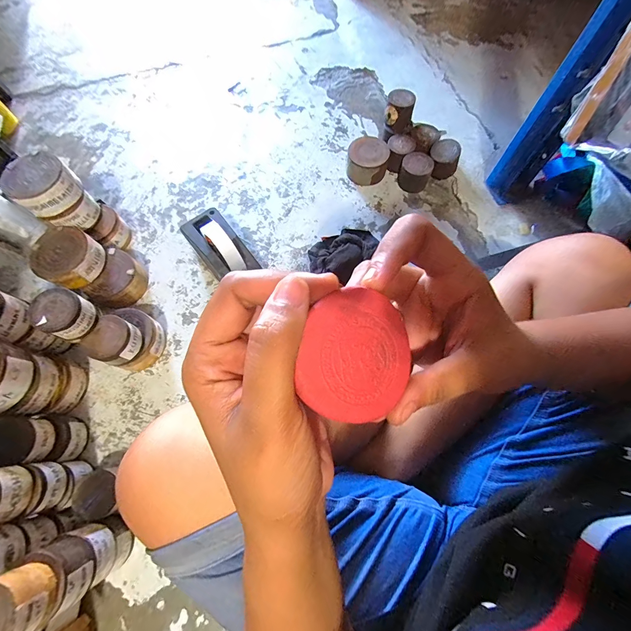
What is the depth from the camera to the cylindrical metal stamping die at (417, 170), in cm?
67.2
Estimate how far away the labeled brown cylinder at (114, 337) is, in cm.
49.1
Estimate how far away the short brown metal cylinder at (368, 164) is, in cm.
69.6
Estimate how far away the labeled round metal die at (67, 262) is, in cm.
55.2
